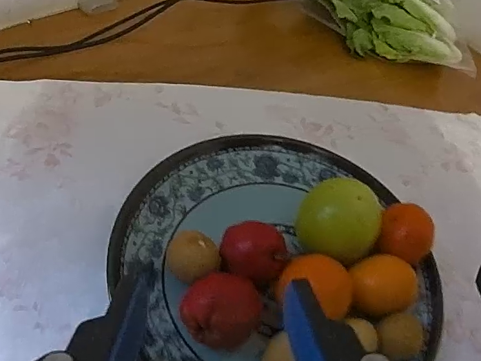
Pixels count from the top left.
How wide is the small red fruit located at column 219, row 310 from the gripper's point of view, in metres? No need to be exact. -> approx. 0.03 m
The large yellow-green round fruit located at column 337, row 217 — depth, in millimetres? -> approx. 180 mm
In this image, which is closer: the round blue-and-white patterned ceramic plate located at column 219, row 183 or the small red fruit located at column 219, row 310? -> the small red fruit
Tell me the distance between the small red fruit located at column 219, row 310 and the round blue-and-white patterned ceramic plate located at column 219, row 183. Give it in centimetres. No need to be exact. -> approx. 9 cm
